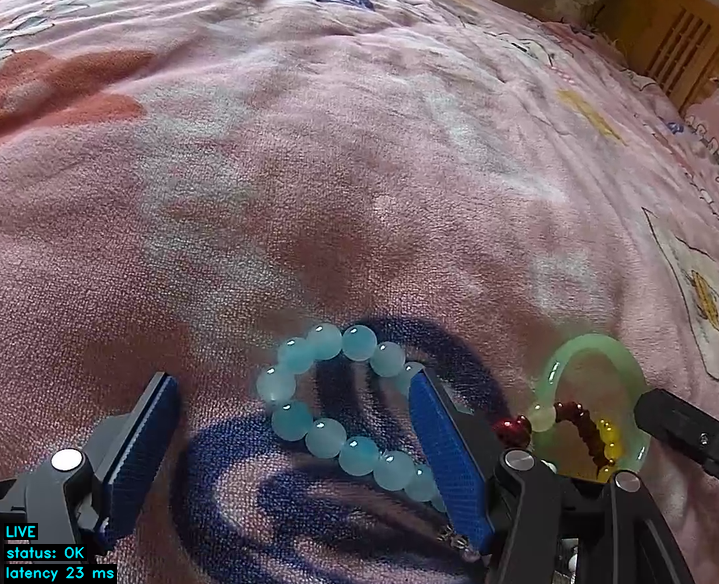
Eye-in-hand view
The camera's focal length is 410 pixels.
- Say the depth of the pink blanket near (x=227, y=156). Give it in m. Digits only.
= 0.157
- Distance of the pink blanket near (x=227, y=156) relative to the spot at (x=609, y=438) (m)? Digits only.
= 0.194
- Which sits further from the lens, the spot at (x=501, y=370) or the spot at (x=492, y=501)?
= spot at (x=501, y=370)
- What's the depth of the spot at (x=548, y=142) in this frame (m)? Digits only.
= 0.290
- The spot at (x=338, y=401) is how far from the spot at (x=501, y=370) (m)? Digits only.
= 0.065
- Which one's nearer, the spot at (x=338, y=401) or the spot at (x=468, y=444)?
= spot at (x=468, y=444)
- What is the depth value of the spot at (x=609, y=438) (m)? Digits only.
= 0.130
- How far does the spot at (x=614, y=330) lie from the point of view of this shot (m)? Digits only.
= 0.176
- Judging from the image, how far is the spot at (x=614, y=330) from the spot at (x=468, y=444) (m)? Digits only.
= 0.140
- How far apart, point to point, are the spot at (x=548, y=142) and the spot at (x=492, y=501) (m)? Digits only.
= 0.299
